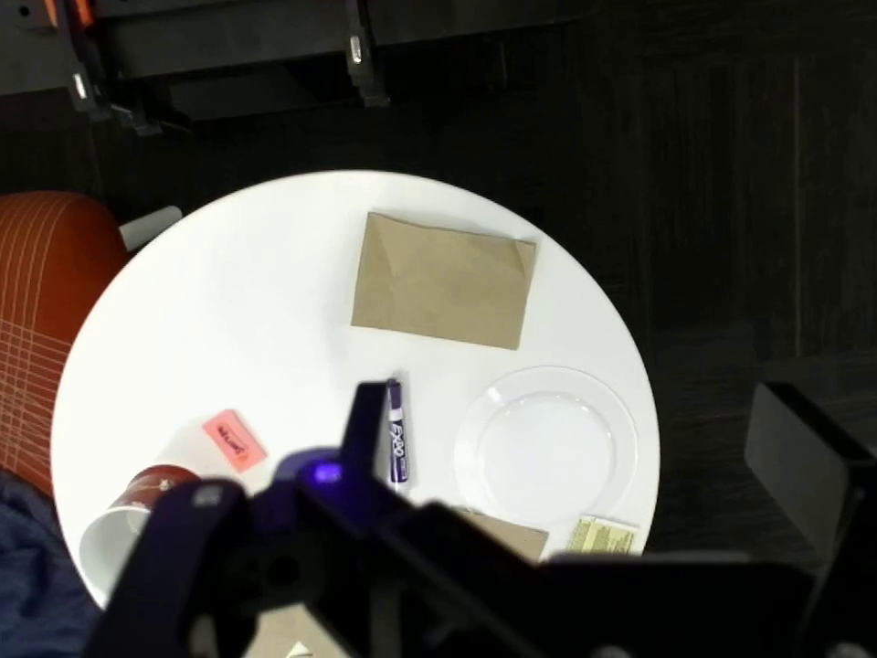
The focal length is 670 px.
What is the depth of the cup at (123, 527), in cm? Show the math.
Real size ≈ 14.4 cm
Endpoints: (86, 577), (171, 464)
Size in the image = √((171 - 86)² + (577 - 464)²) = 141 px
Distance = focal length × real size / size in the image = 670 × 14.4 / 141 = 68.4 cm
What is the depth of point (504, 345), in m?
0.656
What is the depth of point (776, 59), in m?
1.411
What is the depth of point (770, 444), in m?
0.150
